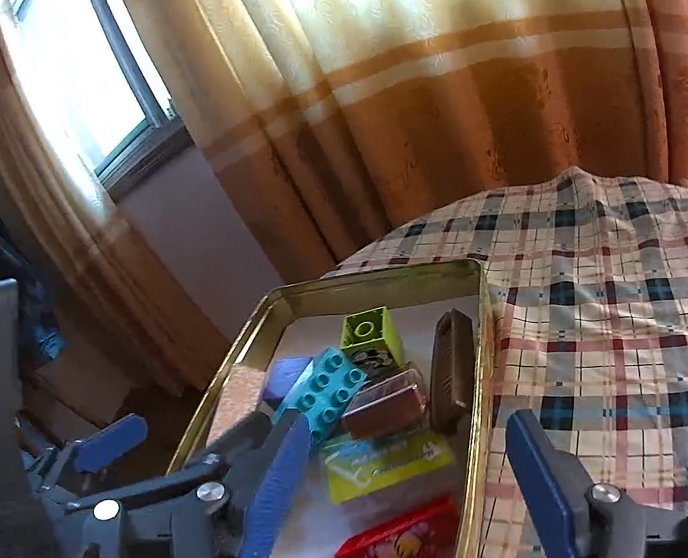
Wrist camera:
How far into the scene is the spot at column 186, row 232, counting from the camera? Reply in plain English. Its depth is about 111.6 centimetres.
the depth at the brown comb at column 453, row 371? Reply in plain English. Around 18.9 centimetres.
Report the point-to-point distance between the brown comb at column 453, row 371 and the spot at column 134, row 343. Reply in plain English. Best guess: 137.9 centimetres.
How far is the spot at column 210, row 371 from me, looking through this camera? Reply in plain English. Approximately 135.6 centimetres.
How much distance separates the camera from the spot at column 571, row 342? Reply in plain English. Around 22.1 centimetres.
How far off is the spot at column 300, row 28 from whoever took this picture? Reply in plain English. Somewhere near 56.5 centimetres.
